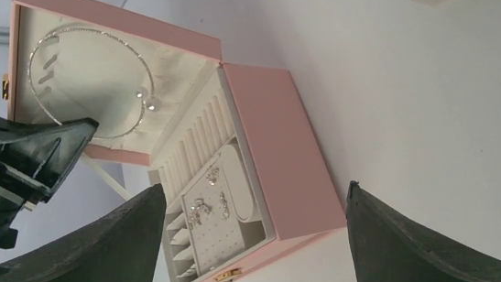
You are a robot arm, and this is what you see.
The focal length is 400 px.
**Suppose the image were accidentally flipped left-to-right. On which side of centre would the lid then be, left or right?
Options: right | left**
right

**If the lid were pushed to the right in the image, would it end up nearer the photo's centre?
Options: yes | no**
yes

